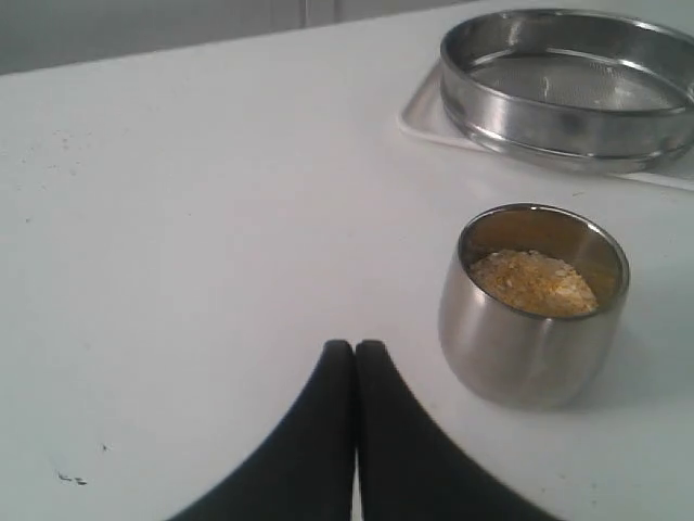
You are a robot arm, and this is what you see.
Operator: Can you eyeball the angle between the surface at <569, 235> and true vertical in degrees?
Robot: About 1°.
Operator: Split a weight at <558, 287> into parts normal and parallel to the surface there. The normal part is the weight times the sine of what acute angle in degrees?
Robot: About 84°.
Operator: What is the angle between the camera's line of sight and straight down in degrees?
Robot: About 46°.
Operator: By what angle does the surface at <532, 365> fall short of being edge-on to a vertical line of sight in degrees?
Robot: About 5°.
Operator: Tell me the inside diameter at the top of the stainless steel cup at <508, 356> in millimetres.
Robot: About 63 mm.
